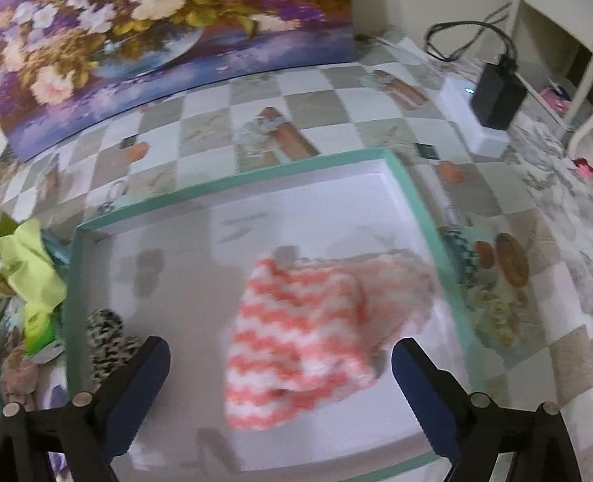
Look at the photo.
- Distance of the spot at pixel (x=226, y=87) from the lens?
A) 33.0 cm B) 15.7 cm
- A
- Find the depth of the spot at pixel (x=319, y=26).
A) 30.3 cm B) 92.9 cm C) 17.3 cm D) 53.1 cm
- A
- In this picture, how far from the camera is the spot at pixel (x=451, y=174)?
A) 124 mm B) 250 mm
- B
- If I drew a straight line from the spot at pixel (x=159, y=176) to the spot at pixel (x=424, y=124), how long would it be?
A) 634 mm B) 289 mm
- B
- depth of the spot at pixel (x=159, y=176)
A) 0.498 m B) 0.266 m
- B
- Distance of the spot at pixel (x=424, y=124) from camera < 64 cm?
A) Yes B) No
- A
